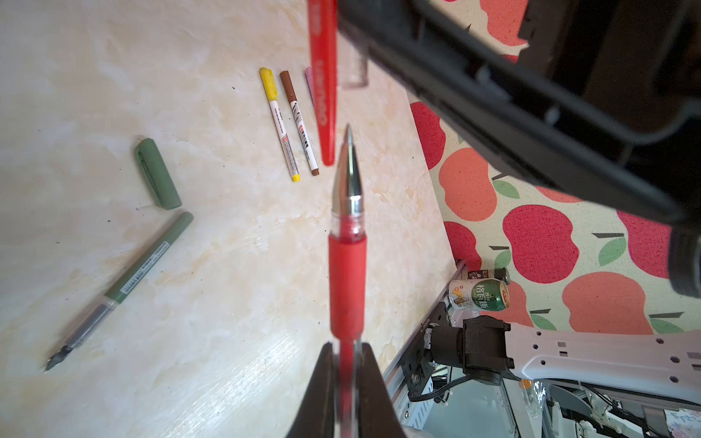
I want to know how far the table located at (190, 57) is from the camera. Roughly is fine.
about 0.26 m
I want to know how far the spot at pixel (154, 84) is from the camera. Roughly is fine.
about 0.23 m
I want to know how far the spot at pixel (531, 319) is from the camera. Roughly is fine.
about 0.64 m
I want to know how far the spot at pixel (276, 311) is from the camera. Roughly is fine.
about 0.27 m
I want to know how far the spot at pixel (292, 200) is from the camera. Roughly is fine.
about 0.32 m
